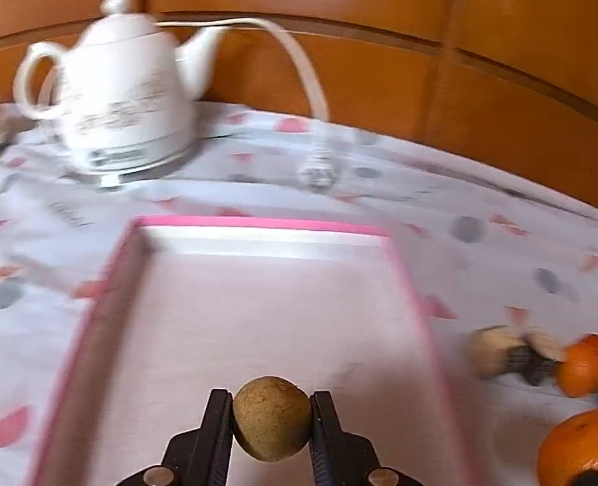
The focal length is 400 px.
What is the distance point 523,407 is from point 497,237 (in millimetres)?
185

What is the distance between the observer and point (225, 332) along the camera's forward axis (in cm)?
22.4

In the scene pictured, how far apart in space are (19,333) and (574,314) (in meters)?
0.449

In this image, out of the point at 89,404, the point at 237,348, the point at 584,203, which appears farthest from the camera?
the point at 584,203

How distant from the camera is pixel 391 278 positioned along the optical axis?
25.4cm

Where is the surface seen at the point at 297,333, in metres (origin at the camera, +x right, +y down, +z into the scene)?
(-0.001, 0.054, 0.229)

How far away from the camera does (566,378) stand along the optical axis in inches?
8.48

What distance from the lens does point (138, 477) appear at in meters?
0.067

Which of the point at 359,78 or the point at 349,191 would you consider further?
the point at 359,78

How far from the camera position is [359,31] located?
1.379 feet

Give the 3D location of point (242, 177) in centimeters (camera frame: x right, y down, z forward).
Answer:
(-5.5, -6.6, 38.5)

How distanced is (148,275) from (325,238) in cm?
12.8

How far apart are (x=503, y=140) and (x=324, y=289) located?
358 mm

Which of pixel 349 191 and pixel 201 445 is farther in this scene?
pixel 349 191

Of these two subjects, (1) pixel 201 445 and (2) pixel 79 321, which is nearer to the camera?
(1) pixel 201 445

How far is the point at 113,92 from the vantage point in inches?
12.40

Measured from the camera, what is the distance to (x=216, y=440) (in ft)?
0.280

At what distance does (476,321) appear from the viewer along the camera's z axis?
266mm

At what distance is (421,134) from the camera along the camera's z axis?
478 millimetres

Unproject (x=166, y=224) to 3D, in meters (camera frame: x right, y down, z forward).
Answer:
(-0.094, -0.014, 0.271)

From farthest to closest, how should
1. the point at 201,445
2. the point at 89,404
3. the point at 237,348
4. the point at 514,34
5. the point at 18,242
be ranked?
1. the point at 514,34
2. the point at 18,242
3. the point at 237,348
4. the point at 89,404
5. the point at 201,445

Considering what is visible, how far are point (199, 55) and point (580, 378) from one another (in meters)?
0.431

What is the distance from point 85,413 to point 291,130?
37.3cm
